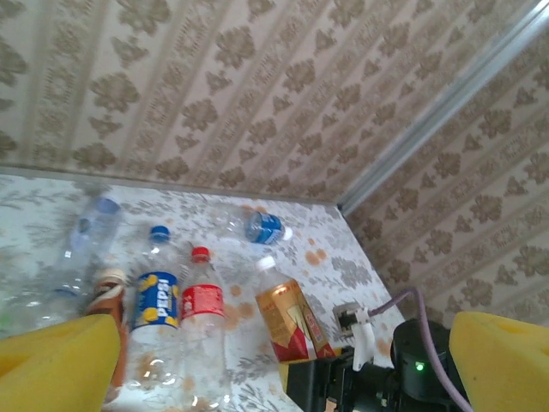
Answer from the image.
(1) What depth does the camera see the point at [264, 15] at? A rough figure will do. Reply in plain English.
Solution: The depth of the point at [264, 15] is 50 centimeters.
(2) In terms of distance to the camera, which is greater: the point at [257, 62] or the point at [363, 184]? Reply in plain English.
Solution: For the point at [257, 62] versus the point at [363, 184], the deeper object is the point at [363, 184].
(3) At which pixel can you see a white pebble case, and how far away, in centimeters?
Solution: This photo doesn't show any white pebble case.
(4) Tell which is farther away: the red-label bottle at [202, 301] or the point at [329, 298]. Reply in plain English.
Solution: Of the red-label bottle at [202, 301] and the point at [329, 298], the one with the larger depth is the point at [329, 298].
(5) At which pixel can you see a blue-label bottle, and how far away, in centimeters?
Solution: [263, 229], 65 centimeters
